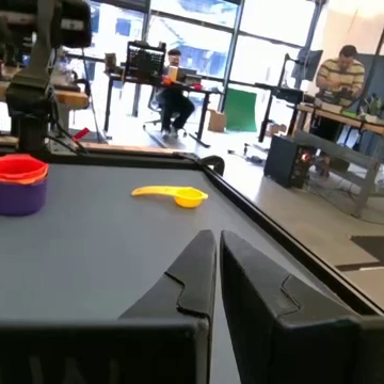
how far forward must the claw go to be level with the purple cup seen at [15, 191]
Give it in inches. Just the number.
12.9
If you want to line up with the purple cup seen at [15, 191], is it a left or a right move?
left
